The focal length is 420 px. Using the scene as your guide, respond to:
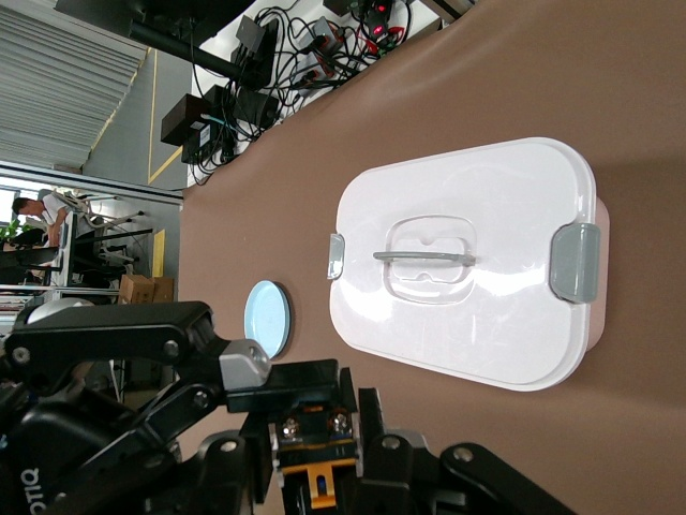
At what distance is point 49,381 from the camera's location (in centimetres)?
13.9

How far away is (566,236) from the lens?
35.2 cm

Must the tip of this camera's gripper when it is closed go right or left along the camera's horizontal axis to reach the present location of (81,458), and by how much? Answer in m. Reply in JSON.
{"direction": "left", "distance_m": 0.075}

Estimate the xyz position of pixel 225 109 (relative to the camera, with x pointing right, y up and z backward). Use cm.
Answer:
(-34.7, 43.2, -119.7)

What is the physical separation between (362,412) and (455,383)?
49.4 centimetres

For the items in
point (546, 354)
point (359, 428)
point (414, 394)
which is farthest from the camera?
point (414, 394)

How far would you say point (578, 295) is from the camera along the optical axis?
1.123 ft

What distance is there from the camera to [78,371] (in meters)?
0.143

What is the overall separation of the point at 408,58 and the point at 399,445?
728 mm

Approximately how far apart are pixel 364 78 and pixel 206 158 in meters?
0.705

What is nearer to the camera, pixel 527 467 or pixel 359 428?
pixel 359 428

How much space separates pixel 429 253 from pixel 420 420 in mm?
322

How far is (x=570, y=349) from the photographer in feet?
1.141

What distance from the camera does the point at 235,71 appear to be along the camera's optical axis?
1130 mm

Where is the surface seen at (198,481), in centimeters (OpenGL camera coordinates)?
(-3.5, -5.3, -9.9)

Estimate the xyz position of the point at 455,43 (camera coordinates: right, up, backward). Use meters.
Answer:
(0.171, 0.336, -0.642)

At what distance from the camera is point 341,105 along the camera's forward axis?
0.849 metres

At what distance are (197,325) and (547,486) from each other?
20.34 inches

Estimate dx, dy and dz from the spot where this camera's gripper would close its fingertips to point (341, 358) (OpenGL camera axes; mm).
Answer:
(3, -126, -612)

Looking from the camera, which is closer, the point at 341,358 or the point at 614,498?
the point at 614,498

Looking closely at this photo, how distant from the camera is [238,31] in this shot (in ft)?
3.742

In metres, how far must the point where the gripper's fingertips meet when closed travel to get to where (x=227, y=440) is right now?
0.052

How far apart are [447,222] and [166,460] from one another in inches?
15.35

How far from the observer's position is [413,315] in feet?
1.545

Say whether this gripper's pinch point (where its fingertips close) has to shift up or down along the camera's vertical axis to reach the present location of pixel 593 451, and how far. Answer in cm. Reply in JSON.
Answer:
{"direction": "down", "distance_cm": 15.4}

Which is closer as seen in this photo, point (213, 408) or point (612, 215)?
point (213, 408)

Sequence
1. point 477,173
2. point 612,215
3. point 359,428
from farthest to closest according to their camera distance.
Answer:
point 612,215 → point 477,173 → point 359,428
